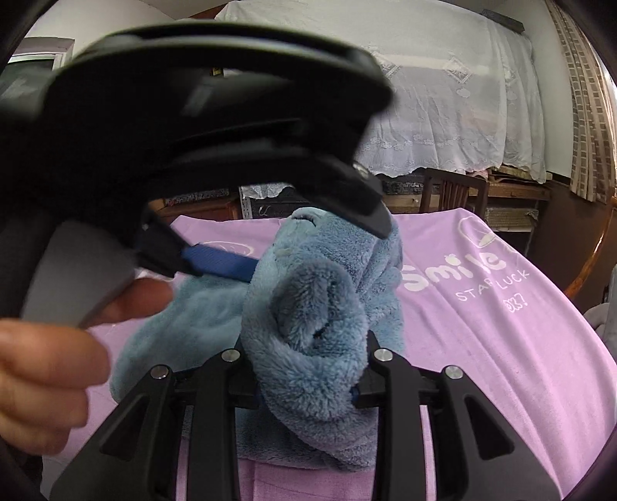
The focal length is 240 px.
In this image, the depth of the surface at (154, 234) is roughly 4 in.
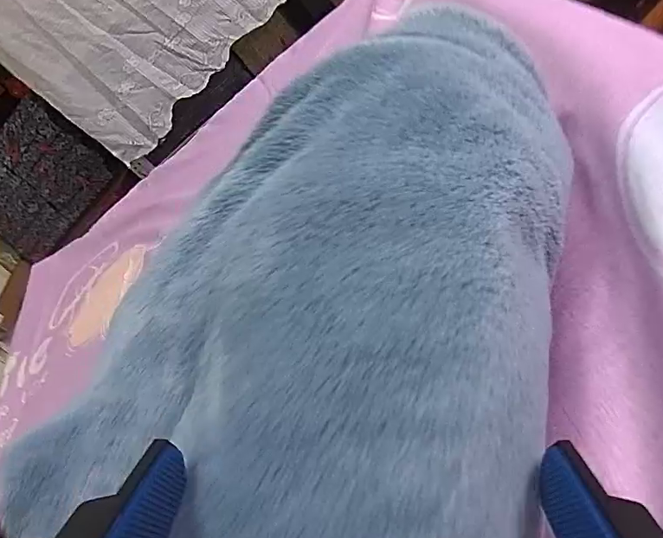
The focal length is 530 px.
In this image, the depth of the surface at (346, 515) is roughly 4 in.
